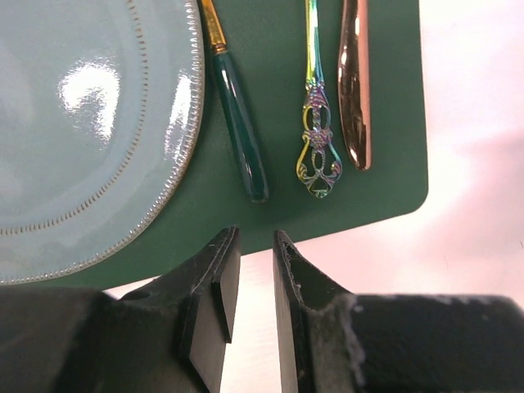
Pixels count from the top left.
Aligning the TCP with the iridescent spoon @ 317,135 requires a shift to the right.
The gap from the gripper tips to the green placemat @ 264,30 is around one hundred three millimetres.
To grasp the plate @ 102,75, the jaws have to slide left.
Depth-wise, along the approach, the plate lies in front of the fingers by sixty-two millimetres.
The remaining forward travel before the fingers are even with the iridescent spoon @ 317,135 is fifty-nine millimetres.
